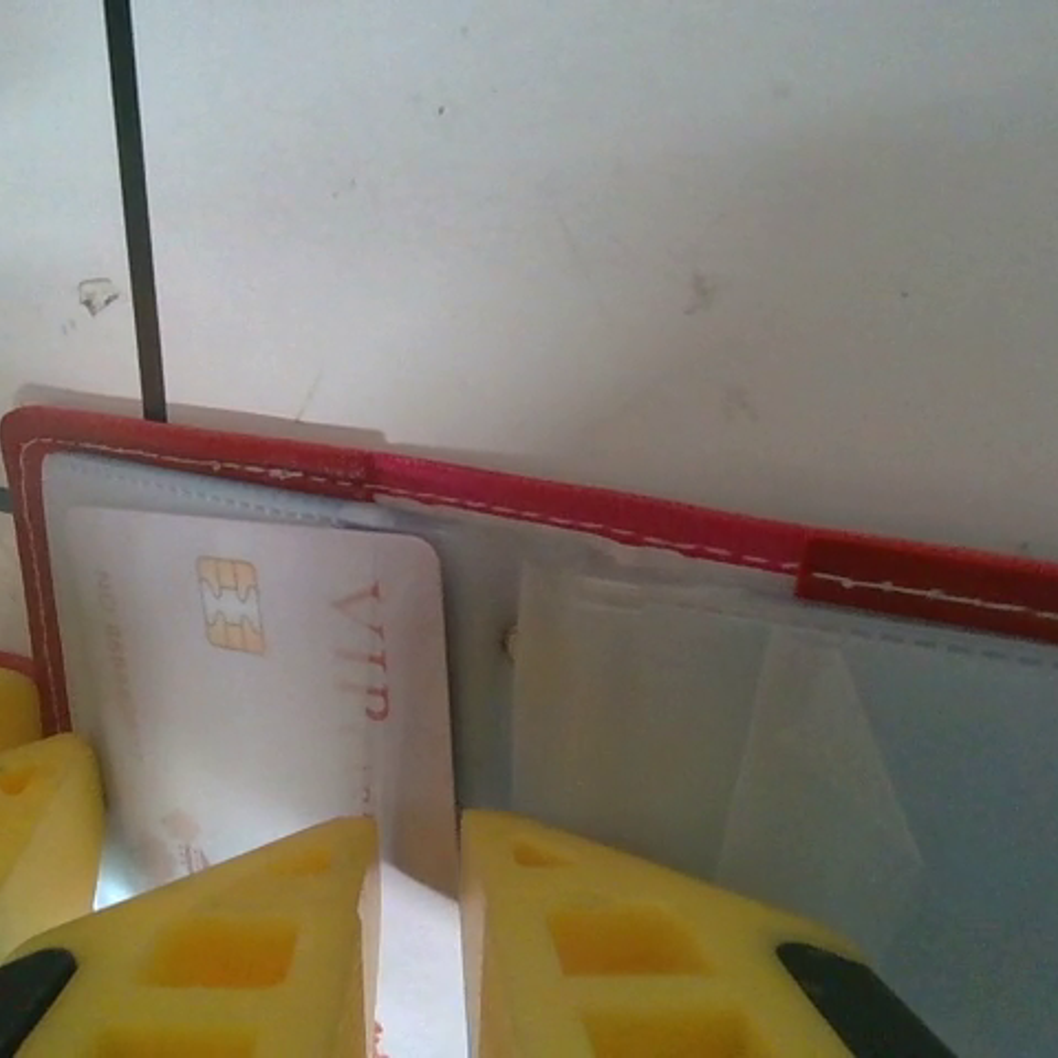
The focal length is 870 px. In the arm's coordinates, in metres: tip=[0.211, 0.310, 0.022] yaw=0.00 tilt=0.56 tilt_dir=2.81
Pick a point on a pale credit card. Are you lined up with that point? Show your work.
Pale credit card: at (272, 686)
Spot straight below the gripper: (430, 847)
Error right in the image ≈ -0.021 m
Error up in the image ≈ 0.015 m
Image right, in the arm's axes = (cos(yaw), sin(yaw)) = (cos(0.00), sin(0.00)) = (1.000, 0.000)
Image up, in the arm's axes = (-sin(yaw), cos(yaw)) = (0.000, 1.000)
Move = error right × image right + error up × image up = -0.021 × (1.000, 0.000) + 0.015 × (0.000, 1.000) = (-0.021, 0.015) m
New position = tip + move = (0.211, 0.310) + (-0.021, 0.015) = (0.190, 0.325) m
Distance to move = √((-0.021)² + 0.015²) = 0.026 m
Lined up (within 0.02 m)? 0.026 ≥ 0.02, so no
